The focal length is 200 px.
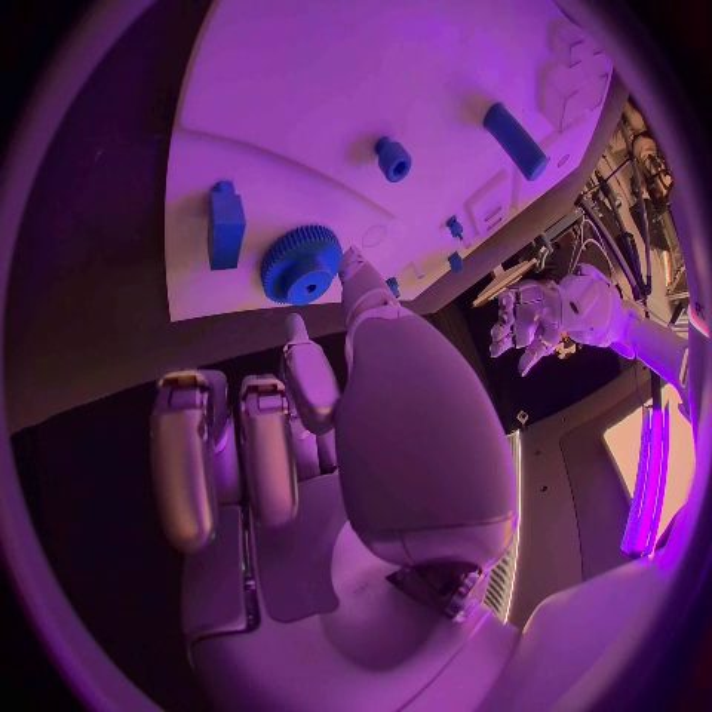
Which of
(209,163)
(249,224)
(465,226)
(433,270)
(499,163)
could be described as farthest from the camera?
(433,270)

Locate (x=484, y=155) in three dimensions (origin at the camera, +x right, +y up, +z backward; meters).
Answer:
(0.104, 0.125, -0.105)

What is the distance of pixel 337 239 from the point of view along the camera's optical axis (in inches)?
5.10

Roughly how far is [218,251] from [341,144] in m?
0.07

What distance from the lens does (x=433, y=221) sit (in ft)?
0.56

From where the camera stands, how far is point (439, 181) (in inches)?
4.78

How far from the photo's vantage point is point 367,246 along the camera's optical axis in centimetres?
16.3

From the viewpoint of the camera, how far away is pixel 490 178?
135 mm

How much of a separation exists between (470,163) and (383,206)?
0.263ft

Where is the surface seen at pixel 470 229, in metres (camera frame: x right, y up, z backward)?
(0.157, 0.132, -0.214)

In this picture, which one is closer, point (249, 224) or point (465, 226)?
point (249, 224)

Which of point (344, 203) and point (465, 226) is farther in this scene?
point (465, 226)

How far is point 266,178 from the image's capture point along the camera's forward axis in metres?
0.07

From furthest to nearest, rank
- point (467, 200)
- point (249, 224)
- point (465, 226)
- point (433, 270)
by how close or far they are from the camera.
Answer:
1. point (433, 270)
2. point (465, 226)
3. point (467, 200)
4. point (249, 224)

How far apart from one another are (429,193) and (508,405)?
11.294 feet

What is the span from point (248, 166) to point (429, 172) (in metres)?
0.11

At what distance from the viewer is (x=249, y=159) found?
62 millimetres

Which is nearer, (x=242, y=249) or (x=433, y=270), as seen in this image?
(x=242, y=249)

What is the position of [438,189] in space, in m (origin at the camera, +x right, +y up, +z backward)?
(0.069, 0.105, -0.129)

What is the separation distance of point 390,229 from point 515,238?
0.41 metres

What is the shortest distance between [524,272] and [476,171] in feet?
5.27

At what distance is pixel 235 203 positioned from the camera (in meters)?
0.06

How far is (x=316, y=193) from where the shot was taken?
96 mm
